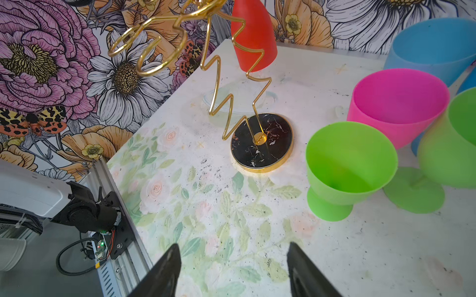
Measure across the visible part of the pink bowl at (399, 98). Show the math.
Actual size ≈ 8.6 cm
Edges: (380, 131), (416, 70)
Size in pixels = √((416 − 380)² + (131 − 70)²) = 71 px
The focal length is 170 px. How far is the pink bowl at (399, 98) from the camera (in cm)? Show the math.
Depth = focal length × actual size ÷ size in pixels = 170 × 8.6 ÷ 71 = 20.6 cm
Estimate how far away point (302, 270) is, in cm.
7.2
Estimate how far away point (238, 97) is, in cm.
53.5
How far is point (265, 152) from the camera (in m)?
0.386
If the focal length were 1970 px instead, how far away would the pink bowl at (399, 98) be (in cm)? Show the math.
Depth = focal length × actual size ÷ size in pixels = 1970 × 8.6 ÷ 71 = 238.6 cm
